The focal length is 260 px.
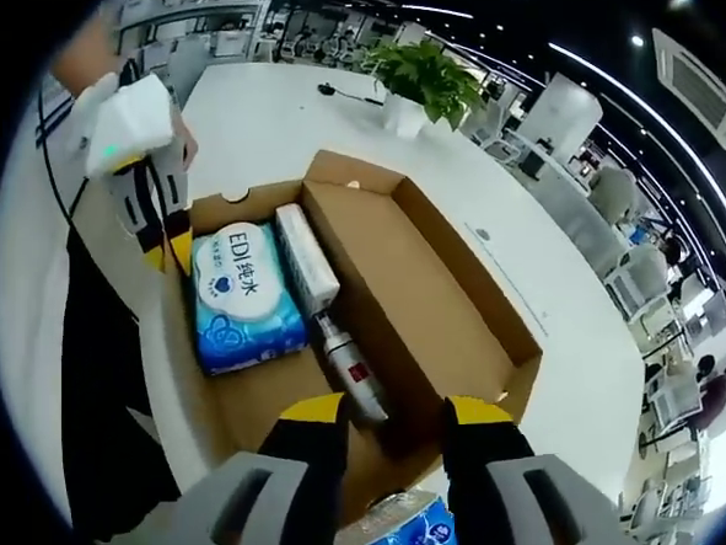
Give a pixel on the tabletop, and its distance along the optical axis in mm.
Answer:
[268,123], 544 mm

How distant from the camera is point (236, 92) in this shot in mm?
665

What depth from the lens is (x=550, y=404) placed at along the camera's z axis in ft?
0.947

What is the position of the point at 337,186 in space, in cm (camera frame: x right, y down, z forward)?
(-3.2, -10.4, 30.1)

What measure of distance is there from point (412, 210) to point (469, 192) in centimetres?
37.2

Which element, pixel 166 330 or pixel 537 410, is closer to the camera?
pixel 166 330

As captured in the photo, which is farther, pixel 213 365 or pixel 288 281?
pixel 288 281

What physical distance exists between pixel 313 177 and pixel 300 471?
0.915 feet

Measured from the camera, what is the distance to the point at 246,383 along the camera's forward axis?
0.211 metres

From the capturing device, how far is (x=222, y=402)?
0.192 metres

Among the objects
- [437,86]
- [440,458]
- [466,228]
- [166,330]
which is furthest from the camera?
[437,86]

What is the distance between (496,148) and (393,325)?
274.4cm

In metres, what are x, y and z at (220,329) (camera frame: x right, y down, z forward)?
(-0.118, 0.045, 0.187)

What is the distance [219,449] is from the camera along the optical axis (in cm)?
16.5

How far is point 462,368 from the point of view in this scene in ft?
0.664

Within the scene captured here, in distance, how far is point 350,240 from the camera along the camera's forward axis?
24.0 centimetres

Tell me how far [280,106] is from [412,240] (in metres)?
0.652

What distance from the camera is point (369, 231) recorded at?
26.9 cm
